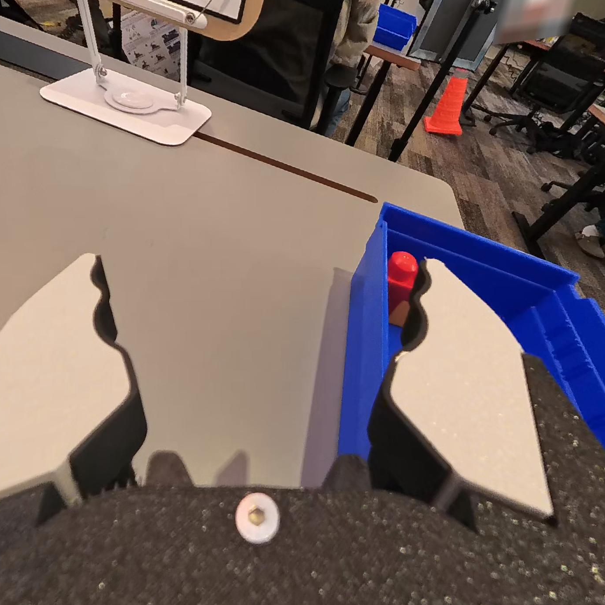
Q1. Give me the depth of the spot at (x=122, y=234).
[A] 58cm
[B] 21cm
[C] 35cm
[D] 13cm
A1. C

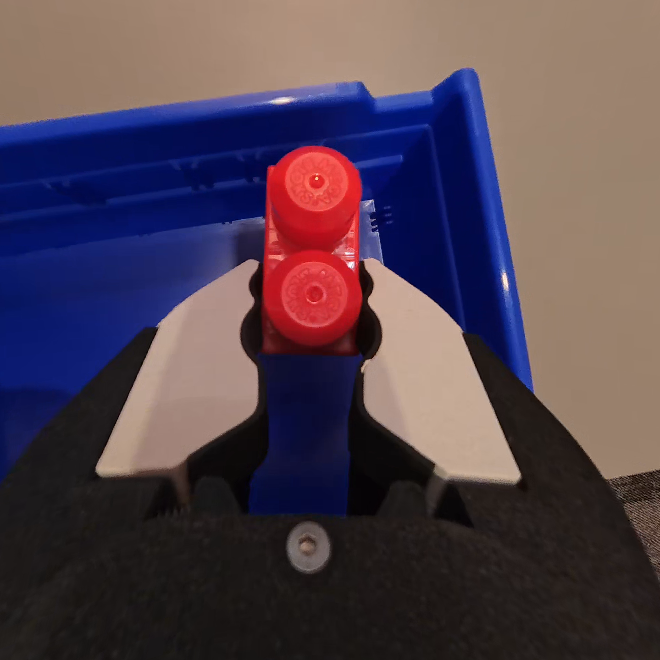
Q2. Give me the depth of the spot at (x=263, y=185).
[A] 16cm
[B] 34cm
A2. A

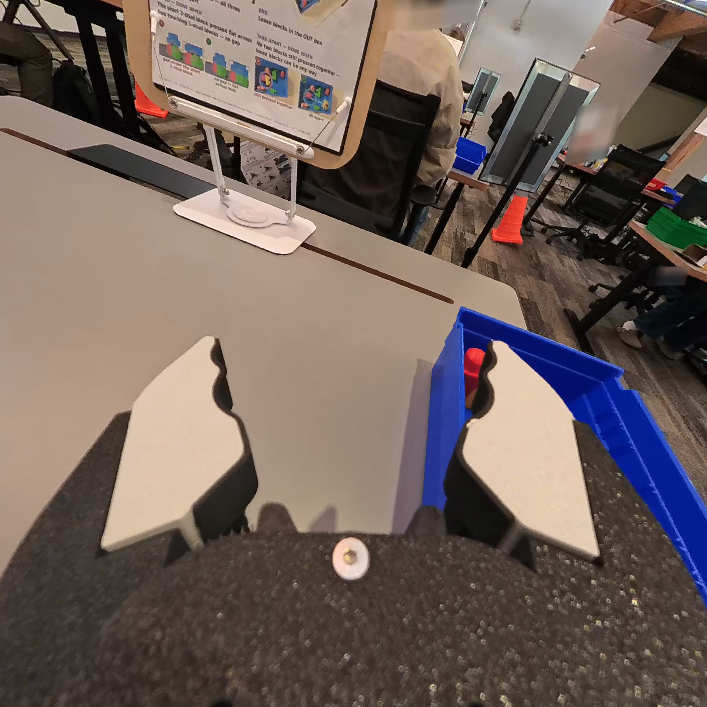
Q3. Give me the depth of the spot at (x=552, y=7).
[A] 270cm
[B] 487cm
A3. B

